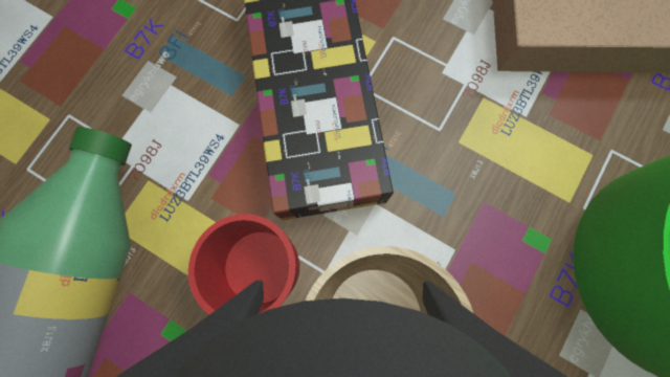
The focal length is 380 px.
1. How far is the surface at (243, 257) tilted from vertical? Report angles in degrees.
90 degrees
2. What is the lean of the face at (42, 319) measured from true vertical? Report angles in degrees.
52 degrees
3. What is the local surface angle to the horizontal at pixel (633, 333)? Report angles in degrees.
88 degrees
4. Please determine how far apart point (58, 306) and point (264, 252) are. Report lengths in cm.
10.8cm
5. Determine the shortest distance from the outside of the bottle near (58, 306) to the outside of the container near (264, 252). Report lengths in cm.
4.6cm
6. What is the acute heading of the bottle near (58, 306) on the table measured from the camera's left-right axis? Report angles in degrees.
77 degrees
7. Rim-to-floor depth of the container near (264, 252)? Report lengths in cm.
4.5cm
